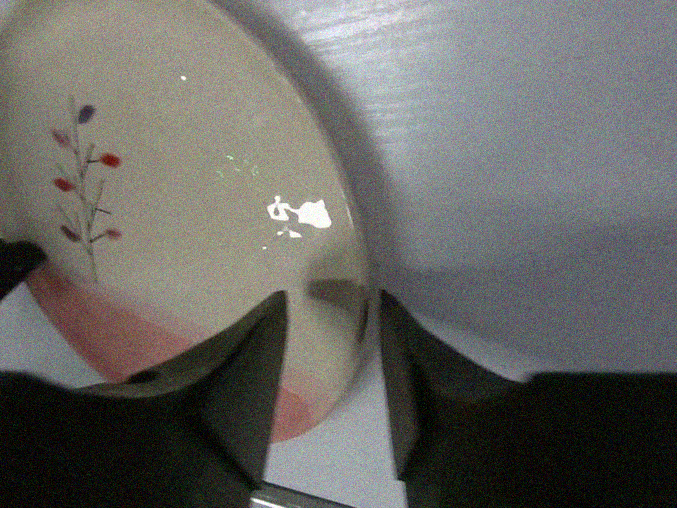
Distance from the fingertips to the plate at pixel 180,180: 0.078 m.
